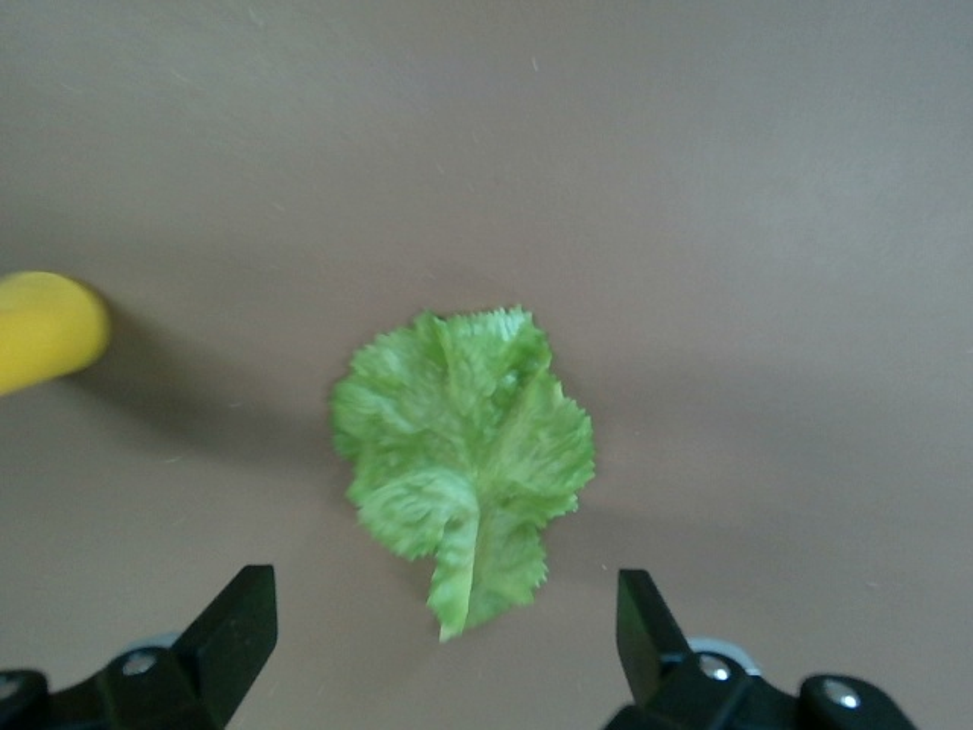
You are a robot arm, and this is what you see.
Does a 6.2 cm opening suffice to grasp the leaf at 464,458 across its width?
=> No.
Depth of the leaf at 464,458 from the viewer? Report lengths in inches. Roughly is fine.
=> 11 in.
